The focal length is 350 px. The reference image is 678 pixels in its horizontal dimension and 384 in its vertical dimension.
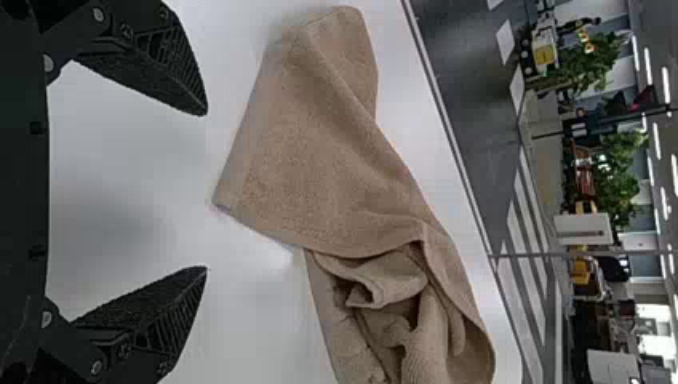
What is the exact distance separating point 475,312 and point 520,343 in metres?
4.46

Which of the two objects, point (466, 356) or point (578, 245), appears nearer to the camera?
point (466, 356)

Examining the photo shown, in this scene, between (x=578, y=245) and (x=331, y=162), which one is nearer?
(x=331, y=162)

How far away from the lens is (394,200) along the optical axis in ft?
1.20

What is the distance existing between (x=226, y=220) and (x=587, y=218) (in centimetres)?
792.4

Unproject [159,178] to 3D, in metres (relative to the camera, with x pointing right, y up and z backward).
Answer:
(-0.116, 0.008, -0.221)

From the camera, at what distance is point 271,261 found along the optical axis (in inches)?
11.07

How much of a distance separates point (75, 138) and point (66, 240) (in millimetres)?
56

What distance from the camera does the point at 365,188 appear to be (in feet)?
1.16

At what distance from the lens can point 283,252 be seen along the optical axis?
0.957ft

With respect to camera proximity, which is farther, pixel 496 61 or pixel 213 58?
pixel 496 61

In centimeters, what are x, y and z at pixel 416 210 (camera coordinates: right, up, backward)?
(8.3, -2.1, -37.4)

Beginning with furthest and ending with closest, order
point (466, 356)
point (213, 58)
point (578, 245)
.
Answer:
point (578, 245)
point (466, 356)
point (213, 58)

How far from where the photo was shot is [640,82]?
1061.6 cm

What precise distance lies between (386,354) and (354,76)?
0.27 metres

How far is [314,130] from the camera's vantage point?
31.9 centimetres

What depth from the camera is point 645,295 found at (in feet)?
26.24

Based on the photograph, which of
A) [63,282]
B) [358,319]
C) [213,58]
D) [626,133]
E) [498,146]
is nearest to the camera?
[63,282]

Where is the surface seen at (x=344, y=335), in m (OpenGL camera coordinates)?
(0.005, -0.127, -0.303)

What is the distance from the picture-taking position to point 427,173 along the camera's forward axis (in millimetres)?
532

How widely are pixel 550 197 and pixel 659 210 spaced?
20.619 ft

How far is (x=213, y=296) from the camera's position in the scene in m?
0.24

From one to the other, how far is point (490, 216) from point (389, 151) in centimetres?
374.7
